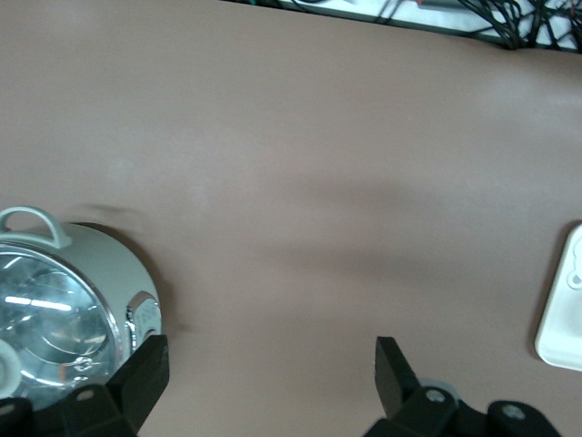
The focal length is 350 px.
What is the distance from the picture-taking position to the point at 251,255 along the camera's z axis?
1.655ft

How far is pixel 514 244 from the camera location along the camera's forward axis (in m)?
0.512

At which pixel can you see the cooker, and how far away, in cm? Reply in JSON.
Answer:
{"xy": [64, 300], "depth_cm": 45.6}

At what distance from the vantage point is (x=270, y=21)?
468 millimetres

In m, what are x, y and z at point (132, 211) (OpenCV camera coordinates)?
(-0.227, -0.015, 0.493)

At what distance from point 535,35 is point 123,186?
0.602 meters

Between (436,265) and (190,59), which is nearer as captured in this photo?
(190,59)

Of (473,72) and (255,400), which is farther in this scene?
(255,400)

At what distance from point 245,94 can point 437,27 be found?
0.924ft

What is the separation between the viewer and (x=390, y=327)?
0.522 metres

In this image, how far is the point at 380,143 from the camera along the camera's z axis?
491 mm

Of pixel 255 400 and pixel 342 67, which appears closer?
pixel 342 67

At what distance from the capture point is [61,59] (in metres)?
0.467

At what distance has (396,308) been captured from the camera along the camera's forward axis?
20.42 inches

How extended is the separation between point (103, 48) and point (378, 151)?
0.397 metres

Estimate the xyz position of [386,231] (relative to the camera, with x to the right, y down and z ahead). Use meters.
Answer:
(0.132, 0.013, 0.505)

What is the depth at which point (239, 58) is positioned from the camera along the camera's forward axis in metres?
0.473

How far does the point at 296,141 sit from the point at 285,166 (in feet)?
0.121
